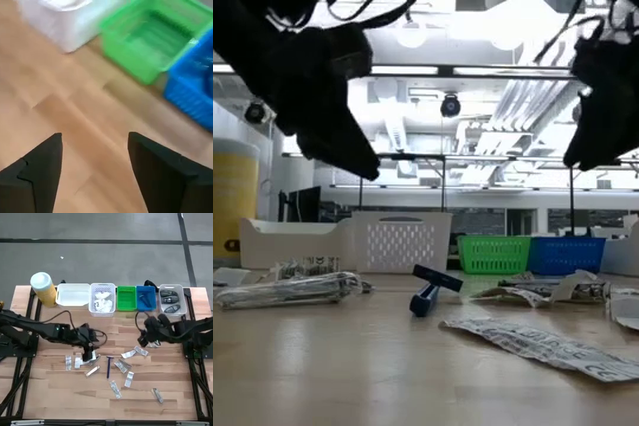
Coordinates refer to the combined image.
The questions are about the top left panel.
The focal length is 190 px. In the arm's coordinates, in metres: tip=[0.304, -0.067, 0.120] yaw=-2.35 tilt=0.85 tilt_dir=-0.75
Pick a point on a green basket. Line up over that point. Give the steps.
Green basket: pixel (154, 36)
Going straight down, the gripper lands at: (92, 175)
Error right in the picture ≈ 0.113 m
Error up in the picture ≈ 0.227 m
Picture right, in the arm's axes = (cos(yaw), sin(yaw)) = (cos(-2.35), sin(-2.35)) = (-0.703, -0.711)
Picture up, in the arm's axes = (-sin(yaw), cos(yaw)) = (0.711, -0.703)
Move = error right * picture right + error up * picture up = 0.113 * (-0.703, -0.711) + 0.227 * (0.711, -0.703) = (0.082, -0.240) m
New position = tip + move = (0.304, -0.067) + (0.082, -0.240) = (0.386, -0.307) m
Distance to move = sqrt(0.082^2 + (-0.240)^2) = 0.254 m
Lined up to begin with (within 0.02 m)? 0.254 >= 0.02, so no
